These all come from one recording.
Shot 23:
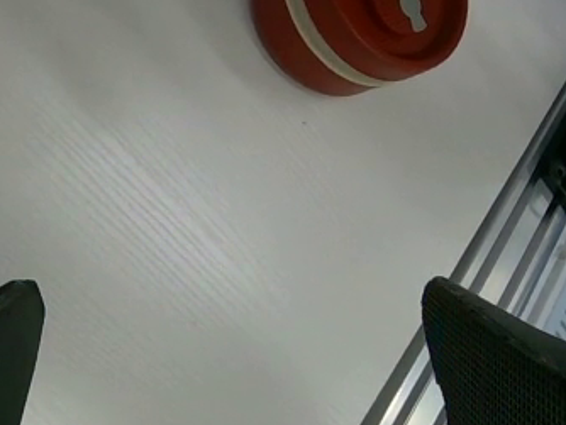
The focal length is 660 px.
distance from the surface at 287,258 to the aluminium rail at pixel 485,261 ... 17.9 cm
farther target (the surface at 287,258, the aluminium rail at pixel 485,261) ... the aluminium rail at pixel 485,261
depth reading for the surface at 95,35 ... 34.2 cm
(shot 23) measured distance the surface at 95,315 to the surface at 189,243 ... 6.5 cm
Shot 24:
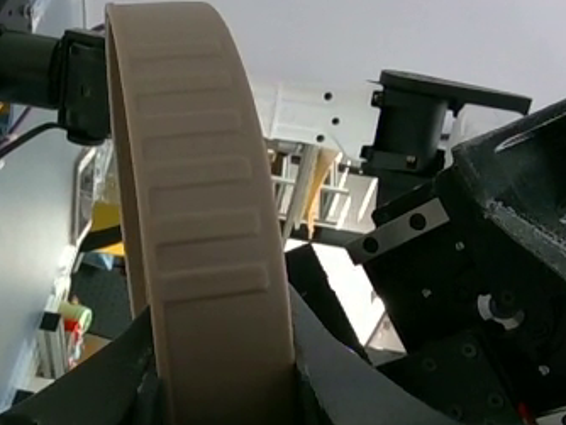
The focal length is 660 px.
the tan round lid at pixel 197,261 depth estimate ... 9.1 cm
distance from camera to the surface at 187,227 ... 9.1 cm
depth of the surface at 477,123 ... 54.5 cm
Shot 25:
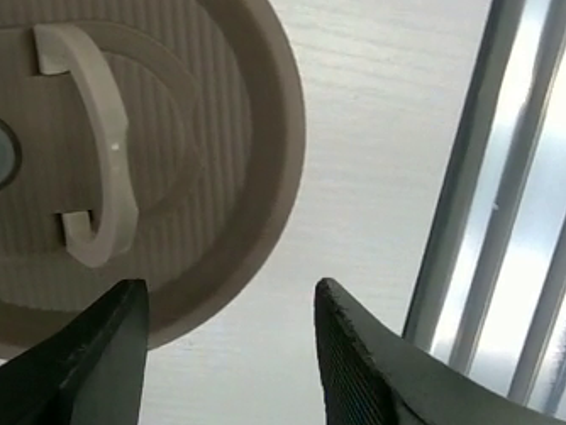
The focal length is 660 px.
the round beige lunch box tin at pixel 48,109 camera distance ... 14.4 cm
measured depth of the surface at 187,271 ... 16.8 cm
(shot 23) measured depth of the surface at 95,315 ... 32.6 cm
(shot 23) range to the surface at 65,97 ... 32.8 cm
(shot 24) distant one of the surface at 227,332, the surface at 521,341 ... the surface at 521,341
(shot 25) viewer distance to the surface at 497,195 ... 24.8 cm
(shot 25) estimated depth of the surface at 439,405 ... 8.0 cm
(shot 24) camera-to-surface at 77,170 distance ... 98.6 cm
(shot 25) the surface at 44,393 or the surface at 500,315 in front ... the surface at 44,393
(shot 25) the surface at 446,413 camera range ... 7.7 cm
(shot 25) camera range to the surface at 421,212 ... 24.4 cm
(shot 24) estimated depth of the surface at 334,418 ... 7.4 cm
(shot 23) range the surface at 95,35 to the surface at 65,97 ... 3.9 cm
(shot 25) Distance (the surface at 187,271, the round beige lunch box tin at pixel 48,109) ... 5.3 cm
